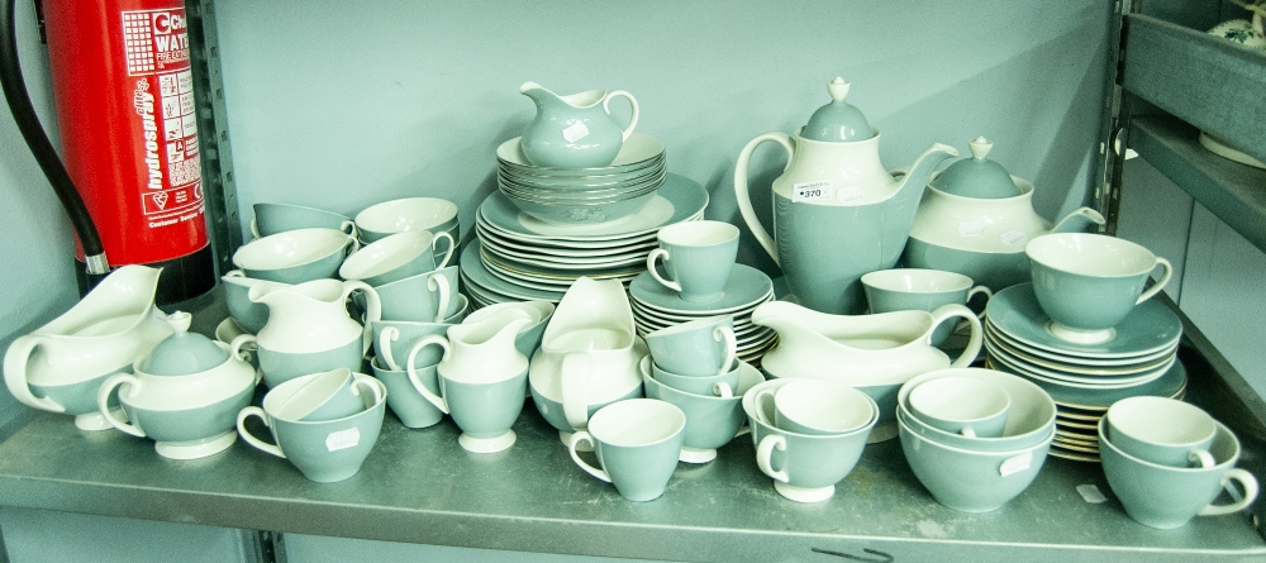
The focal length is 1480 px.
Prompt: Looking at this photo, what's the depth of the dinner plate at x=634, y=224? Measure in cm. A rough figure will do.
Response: 141 cm

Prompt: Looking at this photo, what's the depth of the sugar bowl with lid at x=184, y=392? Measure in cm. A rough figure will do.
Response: 125 cm

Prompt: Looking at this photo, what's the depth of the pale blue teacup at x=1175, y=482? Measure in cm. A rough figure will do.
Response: 110 cm

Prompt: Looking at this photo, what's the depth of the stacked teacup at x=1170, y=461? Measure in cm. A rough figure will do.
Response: 111 cm

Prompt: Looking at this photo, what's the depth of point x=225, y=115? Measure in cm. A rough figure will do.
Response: 158 cm

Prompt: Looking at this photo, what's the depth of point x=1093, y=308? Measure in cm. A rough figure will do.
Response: 120 cm

